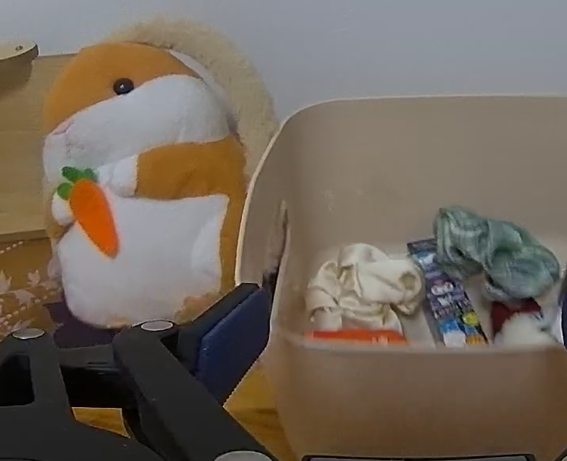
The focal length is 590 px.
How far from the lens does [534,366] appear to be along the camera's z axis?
0.612 ft

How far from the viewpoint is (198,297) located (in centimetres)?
32.4

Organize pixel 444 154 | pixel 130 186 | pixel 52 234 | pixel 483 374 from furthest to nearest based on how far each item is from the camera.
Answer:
pixel 444 154
pixel 52 234
pixel 130 186
pixel 483 374

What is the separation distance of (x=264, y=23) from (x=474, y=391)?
32.4cm

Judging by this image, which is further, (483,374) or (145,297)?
(145,297)

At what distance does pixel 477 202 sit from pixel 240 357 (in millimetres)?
292

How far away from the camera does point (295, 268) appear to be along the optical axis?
346mm

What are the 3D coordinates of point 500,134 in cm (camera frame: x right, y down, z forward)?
(13.8, -6.0, 35.4)

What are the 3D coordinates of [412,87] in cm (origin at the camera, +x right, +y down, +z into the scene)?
(10.2, -11.4, 45.4)

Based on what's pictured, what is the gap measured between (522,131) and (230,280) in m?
0.204

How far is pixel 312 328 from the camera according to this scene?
13.61 inches

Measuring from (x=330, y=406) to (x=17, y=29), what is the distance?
392 mm

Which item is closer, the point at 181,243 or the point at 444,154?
the point at 181,243

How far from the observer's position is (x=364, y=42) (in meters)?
0.433

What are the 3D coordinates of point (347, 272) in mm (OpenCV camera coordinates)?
(39, 25, 360)

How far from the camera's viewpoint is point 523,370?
188mm

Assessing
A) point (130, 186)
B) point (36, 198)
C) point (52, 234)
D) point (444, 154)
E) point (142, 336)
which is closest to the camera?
point (142, 336)

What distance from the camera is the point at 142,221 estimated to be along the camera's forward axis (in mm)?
308

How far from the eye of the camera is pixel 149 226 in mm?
309

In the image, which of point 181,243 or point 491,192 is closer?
point 181,243

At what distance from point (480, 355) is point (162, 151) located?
0.197 metres

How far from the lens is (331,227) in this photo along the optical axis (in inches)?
15.49
